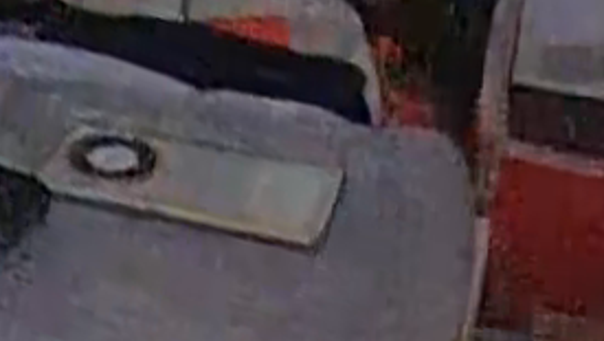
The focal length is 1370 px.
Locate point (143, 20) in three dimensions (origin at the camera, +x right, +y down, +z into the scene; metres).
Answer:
(-0.112, -0.106, 0.962)

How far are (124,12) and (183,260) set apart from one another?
323mm

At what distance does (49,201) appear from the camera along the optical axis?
711mm

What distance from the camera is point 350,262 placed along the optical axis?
734 millimetres

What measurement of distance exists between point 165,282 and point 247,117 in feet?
0.459

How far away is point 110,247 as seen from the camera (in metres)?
0.705

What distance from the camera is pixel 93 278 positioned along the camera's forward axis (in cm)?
69.4

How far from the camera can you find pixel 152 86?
84.5 cm

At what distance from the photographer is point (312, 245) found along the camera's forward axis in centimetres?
72.8

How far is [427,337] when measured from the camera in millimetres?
665

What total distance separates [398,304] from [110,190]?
165 mm

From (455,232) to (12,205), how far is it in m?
0.233

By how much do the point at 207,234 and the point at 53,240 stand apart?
0.262 ft

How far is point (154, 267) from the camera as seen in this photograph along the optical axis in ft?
2.307

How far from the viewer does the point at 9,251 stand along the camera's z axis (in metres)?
0.696

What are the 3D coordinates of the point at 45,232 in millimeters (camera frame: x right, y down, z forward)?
(-133, 32, 704)

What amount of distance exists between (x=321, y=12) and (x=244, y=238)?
358mm

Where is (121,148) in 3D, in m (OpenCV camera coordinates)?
(-0.100, -0.012, 0.754)
